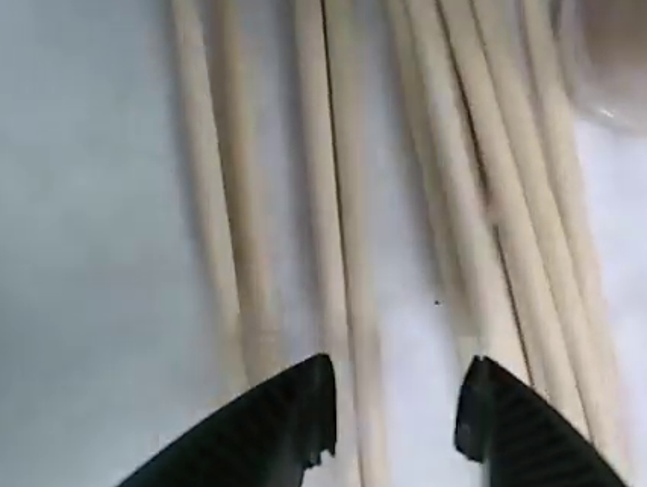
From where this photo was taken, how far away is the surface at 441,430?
5.8 inches
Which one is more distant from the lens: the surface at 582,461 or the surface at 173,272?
the surface at 173,272
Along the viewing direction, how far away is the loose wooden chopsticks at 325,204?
5.6 inches
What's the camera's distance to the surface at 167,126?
5.6 inches
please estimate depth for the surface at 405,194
5.6 inches
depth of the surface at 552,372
5.5 inches
